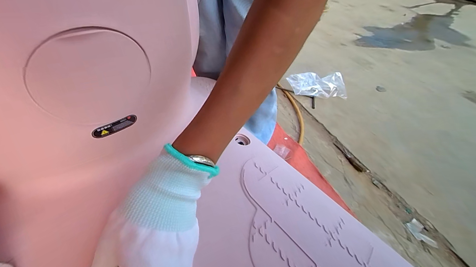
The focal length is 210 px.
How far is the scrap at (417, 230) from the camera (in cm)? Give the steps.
Opposite edges: (412, 218), (438, 248)
Real size ~ 11.5 cm
Size in pixels = sqrt((438 - 412)**2 + (248 - 218)**2) = 40 px
Depth = focal length * real size / size in pixels = 210 * 11.5 / 40 = 60.4 cm
